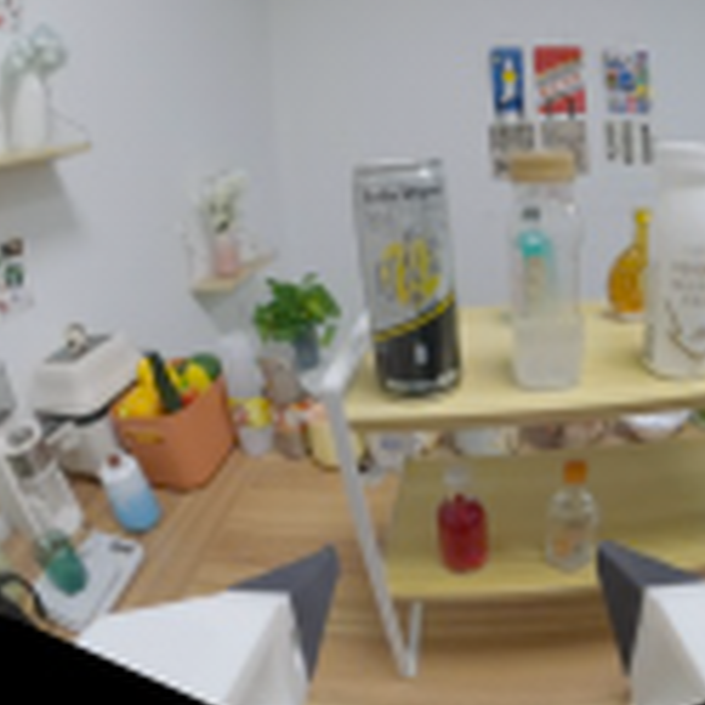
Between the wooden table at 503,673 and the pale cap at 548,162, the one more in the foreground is the pale cap.
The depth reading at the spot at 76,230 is ninety-eight centimetres.
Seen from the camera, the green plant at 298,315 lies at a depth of one hundred fifty-three centimetres.
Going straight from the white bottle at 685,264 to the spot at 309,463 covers seventy-one centimetres.
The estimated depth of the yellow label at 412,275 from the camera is twenty-seven centimetres.
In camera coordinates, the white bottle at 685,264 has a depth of twenty-four centimetres.
